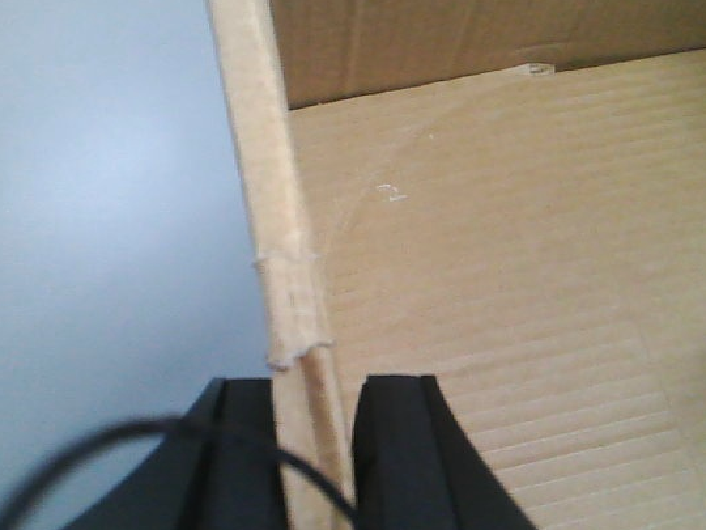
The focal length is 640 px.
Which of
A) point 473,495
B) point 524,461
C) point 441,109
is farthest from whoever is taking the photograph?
point 441,109

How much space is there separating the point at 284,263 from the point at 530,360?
0.723 feet

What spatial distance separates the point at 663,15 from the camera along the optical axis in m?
0.33

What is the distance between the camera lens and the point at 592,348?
11.84 inches

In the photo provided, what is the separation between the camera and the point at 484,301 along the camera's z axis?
0.30 m

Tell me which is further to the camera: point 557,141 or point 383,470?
point 557,141

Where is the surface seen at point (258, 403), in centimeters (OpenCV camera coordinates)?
(-1.5, 2.2, 10.2)

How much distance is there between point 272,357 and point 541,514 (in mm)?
213

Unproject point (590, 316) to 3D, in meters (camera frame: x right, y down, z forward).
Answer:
(0.108, 0.023, 0.306)

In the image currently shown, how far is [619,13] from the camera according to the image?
0.32m

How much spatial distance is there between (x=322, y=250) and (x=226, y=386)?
0.19 meters

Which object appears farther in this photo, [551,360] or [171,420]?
[171,420]

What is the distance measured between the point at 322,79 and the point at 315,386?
0.24m

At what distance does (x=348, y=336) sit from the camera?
287mm

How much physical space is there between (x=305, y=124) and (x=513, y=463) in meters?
0.18

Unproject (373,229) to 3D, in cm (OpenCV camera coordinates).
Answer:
(1.0, -1.7, 30.8)

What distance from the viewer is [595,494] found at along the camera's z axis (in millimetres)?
279

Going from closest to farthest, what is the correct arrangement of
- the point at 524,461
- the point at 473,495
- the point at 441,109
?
the point at 473,495
the point at 524,461
the point at 441,109

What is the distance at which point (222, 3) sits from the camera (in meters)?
0.11

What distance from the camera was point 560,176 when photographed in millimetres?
331

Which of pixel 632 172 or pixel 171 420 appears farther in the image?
pixel 171 420

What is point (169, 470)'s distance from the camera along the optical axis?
0.08 metres

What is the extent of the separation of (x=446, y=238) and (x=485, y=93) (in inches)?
3.32
